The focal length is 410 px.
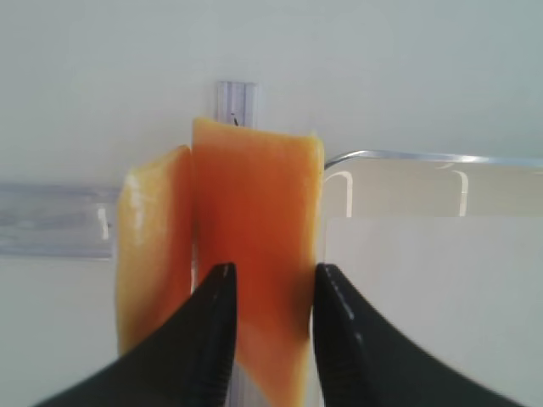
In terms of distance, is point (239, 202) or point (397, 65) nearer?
point (239, 202)

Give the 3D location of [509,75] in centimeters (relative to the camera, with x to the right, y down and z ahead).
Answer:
(10.6, -4.9, 18.7)

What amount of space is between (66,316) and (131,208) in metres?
0.146

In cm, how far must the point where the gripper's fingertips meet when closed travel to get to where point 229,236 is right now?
1.9

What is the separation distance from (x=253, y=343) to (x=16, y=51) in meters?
0.155

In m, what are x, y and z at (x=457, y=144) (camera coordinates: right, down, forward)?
(0.086, -0.019, 0.194)

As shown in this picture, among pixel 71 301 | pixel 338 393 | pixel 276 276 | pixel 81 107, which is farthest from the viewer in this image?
pixel 71 301

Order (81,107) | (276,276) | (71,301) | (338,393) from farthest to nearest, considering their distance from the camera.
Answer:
(71,301)
(81,107)
(276,276)
(338,393)

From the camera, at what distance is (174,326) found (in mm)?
83

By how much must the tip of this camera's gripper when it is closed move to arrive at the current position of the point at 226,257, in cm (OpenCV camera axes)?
(-1.5, -0.6, 0.4)

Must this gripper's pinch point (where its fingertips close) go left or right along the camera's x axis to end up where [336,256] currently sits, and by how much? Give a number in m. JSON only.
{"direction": "right", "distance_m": 0.031}

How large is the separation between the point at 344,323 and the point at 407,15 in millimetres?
146

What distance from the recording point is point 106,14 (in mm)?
175

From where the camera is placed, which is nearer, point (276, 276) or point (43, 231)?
point (276, 276)

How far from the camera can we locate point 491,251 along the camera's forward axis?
21.0 centimetres

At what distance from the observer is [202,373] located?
7.1cm

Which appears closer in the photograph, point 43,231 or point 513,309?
point 43,231

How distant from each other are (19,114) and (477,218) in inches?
8.54

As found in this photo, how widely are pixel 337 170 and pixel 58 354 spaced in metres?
0.168

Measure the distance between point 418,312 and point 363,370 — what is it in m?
0.166

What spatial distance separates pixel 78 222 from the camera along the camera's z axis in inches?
7.71

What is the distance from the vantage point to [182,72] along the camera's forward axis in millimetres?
181

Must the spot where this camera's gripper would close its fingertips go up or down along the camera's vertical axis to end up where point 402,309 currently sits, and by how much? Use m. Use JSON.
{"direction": "down", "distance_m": 0.036}

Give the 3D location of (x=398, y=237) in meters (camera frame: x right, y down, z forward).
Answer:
(0.062, 0.026, 0.206)

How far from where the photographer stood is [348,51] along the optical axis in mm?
182

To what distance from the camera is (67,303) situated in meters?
0.206

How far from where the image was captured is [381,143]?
0.633ft
